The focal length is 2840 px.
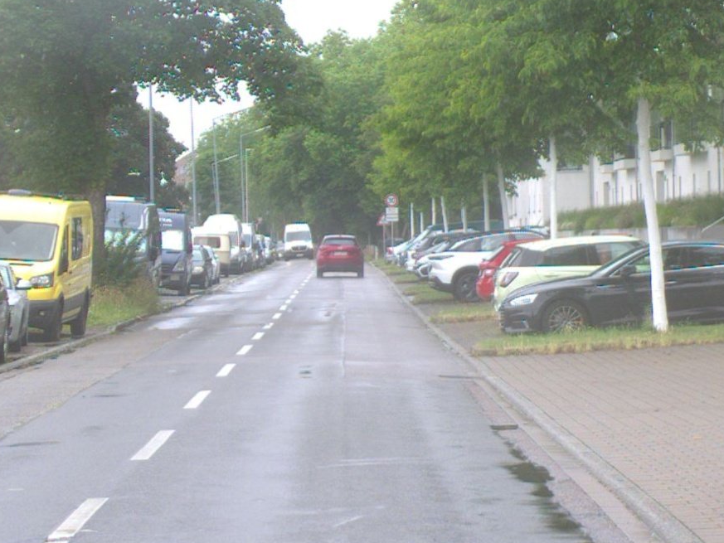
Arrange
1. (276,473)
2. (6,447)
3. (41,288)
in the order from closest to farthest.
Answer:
(276,473) → (6,447) → (41,288)

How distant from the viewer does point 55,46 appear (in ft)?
205

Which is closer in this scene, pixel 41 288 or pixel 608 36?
pixel 608 36

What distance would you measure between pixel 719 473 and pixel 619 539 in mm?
3112

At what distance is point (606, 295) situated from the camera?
131 ft

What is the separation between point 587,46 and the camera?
36.0m

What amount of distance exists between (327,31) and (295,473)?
50157 mm

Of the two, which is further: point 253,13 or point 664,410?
point 253,13

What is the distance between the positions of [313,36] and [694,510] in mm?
50260

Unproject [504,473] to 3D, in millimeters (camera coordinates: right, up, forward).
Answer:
(892, -1253, 17727)

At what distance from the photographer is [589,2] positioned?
3661 centimetres

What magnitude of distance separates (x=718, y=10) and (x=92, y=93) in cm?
2946

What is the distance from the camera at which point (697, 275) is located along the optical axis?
40.2 m

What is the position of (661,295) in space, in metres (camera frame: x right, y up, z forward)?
(4.21, -0.34, 39.99)

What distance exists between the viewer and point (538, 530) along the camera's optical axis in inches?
551

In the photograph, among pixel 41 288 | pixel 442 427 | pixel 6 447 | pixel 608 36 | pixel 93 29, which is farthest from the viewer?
pixel 93 29

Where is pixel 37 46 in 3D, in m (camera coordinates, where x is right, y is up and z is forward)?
(-6.97, 4.80, 61.16)

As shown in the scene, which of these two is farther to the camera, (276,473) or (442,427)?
(442,427)

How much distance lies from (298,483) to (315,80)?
2018 inches

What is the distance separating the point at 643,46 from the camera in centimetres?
3689

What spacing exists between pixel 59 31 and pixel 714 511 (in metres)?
47.8

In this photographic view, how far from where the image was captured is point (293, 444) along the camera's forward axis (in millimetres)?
19298

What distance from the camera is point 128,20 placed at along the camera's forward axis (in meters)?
62.4
